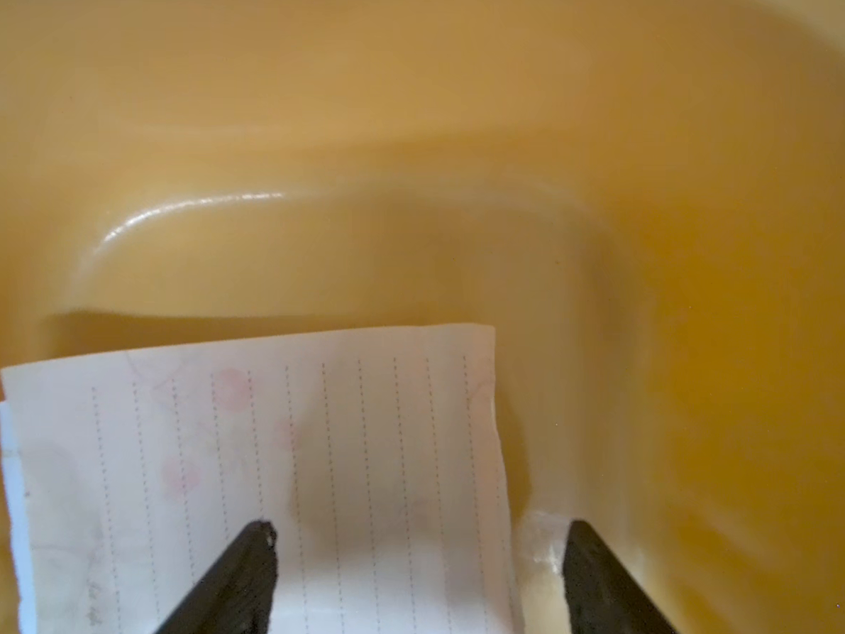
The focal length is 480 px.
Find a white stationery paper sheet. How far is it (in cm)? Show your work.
Position in the image: (333, 434)
Endpoints: (15, 553), (507, 507)
Size in pixels = √((507 − 15)² + (553 − 507)²) = 494 px
Actual size ≈ 10.6 cm
Depth = focal length × actual size / size in pixels = 480 × 10.6 / 494 = 10.3 cm
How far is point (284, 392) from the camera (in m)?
0.105
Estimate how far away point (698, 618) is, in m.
0.100
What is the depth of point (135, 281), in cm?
10.5
